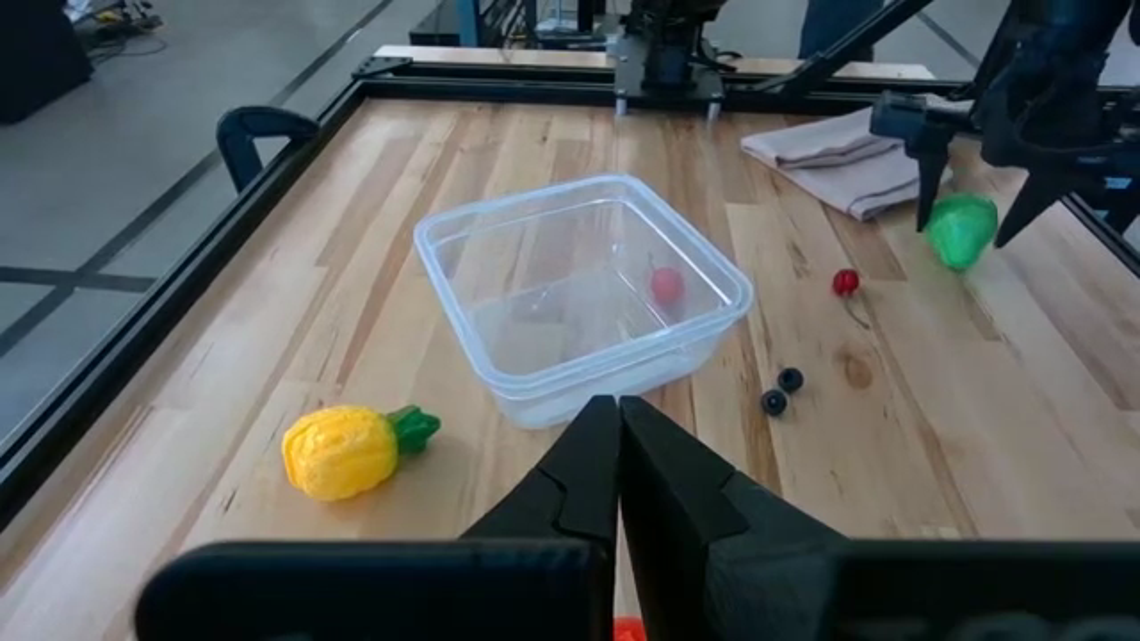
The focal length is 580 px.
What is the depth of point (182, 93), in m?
3.106
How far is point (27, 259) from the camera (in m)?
2.010
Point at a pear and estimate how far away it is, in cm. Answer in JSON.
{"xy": [964, 232], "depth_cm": 43.8}
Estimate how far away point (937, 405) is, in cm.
35.7
